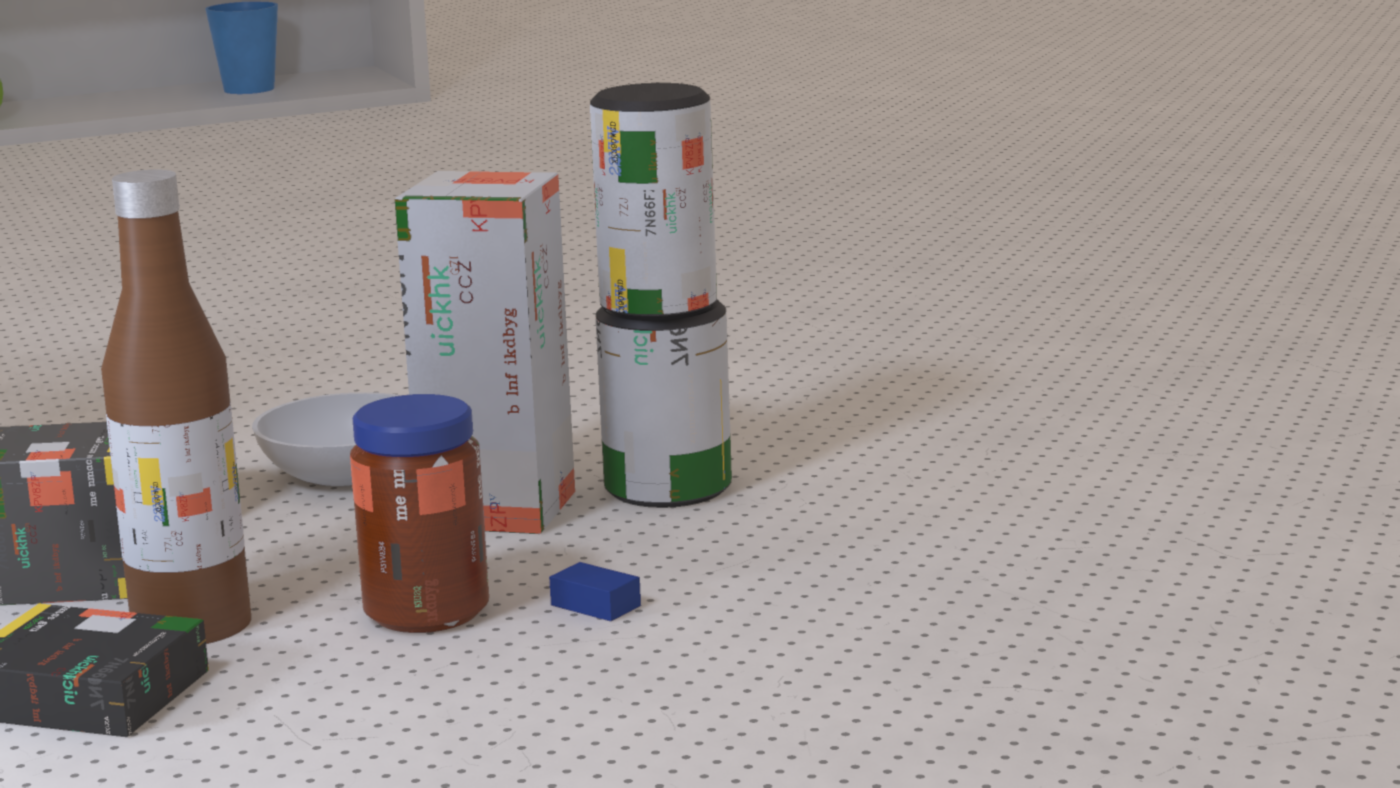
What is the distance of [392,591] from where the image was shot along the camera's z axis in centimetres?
117.2

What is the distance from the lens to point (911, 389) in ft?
5.06

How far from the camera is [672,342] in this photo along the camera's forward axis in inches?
51.62

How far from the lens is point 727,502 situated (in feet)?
4.42

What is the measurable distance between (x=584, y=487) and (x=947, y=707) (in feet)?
1.19

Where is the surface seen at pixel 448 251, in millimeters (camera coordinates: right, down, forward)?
(-134, -76, 1271)

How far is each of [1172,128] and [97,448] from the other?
1376 mm

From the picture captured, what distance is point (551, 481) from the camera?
4.347 ft

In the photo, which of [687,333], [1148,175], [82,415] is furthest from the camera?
[1148,175]

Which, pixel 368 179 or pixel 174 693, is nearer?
pixel 174 693

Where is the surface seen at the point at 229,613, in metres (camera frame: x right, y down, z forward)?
(-0.234, 0.109, 1.183)

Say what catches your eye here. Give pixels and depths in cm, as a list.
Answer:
- jar (419, 513): 115.7 cm
- block (595, 591): 118.8 cm

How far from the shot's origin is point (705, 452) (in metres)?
1.34

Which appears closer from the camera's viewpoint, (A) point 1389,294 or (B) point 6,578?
(B) point 6,578

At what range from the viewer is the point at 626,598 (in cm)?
119.4

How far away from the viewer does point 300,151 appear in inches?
93.40

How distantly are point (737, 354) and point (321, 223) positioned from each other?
0.57 m

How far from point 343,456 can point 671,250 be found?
231mm
